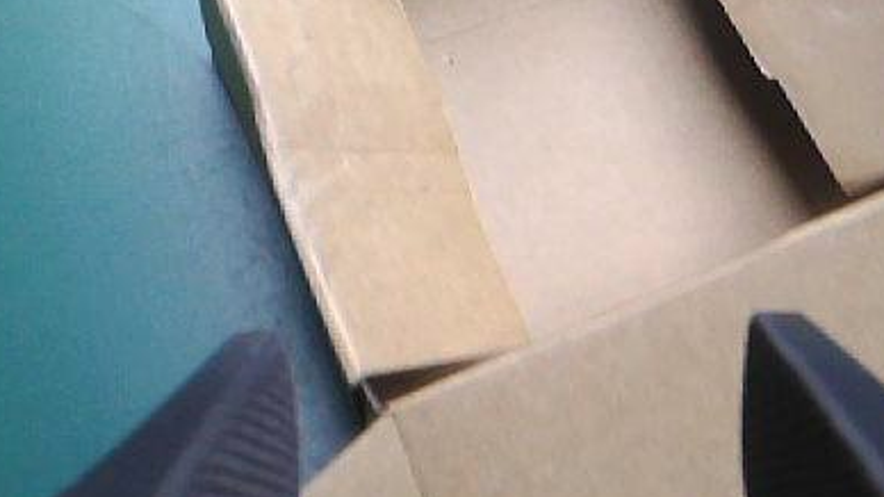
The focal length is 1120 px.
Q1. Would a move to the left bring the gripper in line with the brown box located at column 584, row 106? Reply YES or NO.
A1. NO

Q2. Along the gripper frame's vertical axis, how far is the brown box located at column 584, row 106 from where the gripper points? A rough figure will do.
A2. 10 cm down

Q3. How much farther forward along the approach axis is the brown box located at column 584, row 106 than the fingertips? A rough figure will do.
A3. 36 cm

